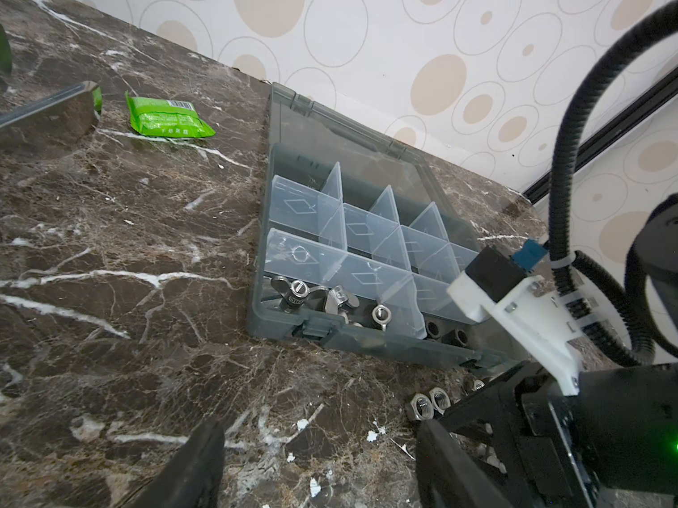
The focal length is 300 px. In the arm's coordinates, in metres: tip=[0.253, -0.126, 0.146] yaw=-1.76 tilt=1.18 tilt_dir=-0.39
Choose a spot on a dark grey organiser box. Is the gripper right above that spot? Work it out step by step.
Dark grey organiser box: pixel (362, 228)
Spot straight below the gripper: (220, 484)
Gap right in the image ~ 0.105 m
Gap up in the image ~ 0.223 m
Image right, in the arm's axes = (cos(yaw), sin(yaw)) = (cos(-1.76), sin(-1.76)) = (-0.188, -0.982)
Image up, in the arm's axes = (-sin(yaw), cos(yaw)) = (0.982, -0.188)
Move = gap right * image right + gap up * image up = 0.105 * (-0.188, -0.982) + 0.223 * (0.982, -0.188) = (0.199, -0.145) m
Target = tip + move = (0.253, -0.126) + (0.199, -0.145) = (0.452, -0.271) m
Length of the move = sqrt(0.199**2 + (-0.145)**2) = 0.246 m
Lined up (within 0.02 m)? 0.246 >= 0.02, so no
